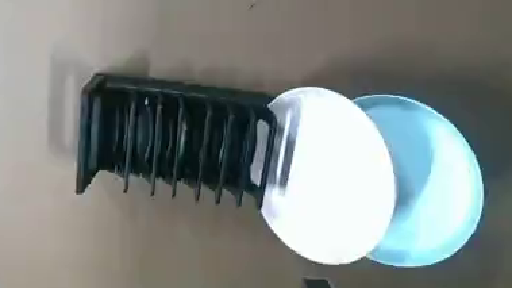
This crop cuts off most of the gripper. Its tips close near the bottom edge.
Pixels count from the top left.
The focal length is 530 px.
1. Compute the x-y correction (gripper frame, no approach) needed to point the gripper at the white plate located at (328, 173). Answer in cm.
right: 17.0 centimetres, then down: 7.4 centimetres
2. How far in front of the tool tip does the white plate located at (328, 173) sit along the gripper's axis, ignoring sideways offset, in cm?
roughly 40.8 centimetres
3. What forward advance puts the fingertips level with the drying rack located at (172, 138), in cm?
roughly 44.0 centimetres
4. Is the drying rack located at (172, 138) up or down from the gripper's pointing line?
down
